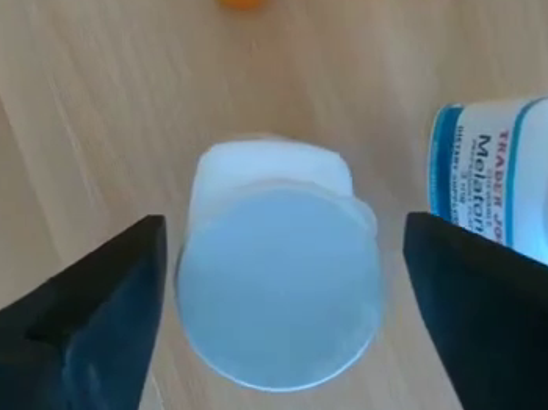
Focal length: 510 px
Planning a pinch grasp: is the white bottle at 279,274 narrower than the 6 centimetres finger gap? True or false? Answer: true
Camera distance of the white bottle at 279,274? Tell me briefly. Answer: Its depth is about 8.2 centimetres.
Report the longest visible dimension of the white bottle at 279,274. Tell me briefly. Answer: Probably 4.7 centimetres.
